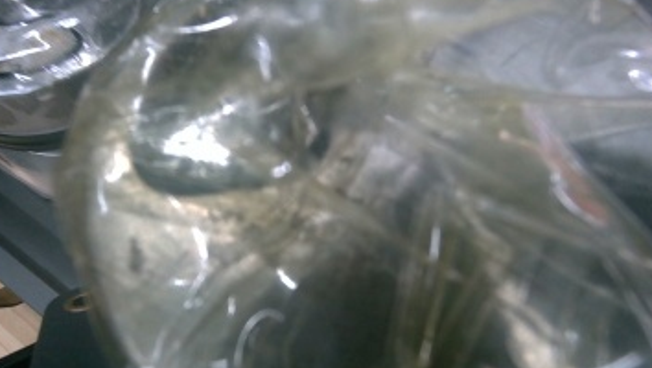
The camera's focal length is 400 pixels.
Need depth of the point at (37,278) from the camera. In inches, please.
Its depth is about 6.7 inches.
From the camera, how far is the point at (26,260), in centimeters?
Depth: 17.3 centimeters.
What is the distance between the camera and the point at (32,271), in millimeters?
172 millimeters.
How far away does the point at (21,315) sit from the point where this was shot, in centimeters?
Close to 24.9 centimeters.
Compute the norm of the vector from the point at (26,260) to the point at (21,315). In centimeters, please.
I get 11.2 centimeters.
